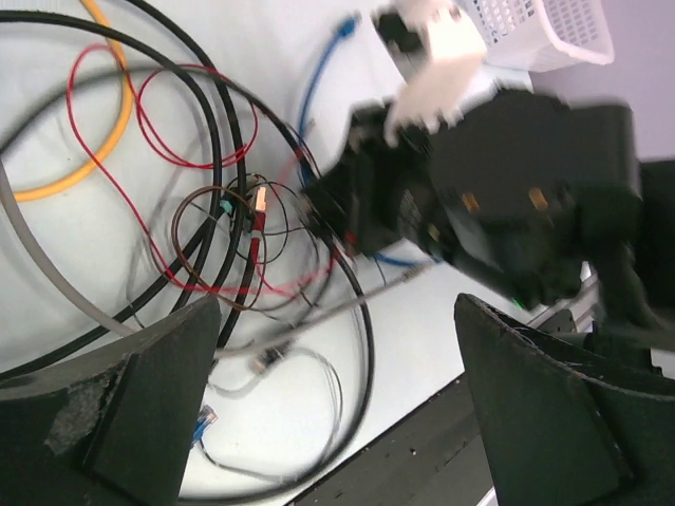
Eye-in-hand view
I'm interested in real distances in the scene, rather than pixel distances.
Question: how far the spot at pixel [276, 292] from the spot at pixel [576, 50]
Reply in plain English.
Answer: That's roughly 508 millimetres.

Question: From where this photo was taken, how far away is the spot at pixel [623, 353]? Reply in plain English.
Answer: About 398 millimetres from the camera.

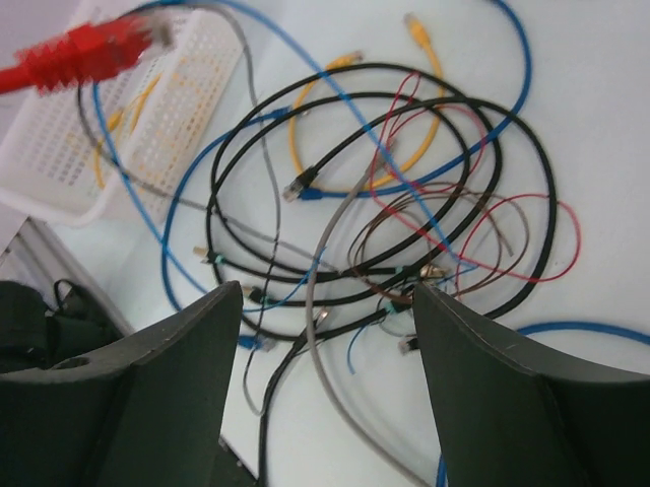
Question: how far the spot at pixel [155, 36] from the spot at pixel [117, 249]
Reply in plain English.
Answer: That's roughly 458 millimetres.

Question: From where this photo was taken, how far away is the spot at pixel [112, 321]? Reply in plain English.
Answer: About 467 millimetres from the camera.

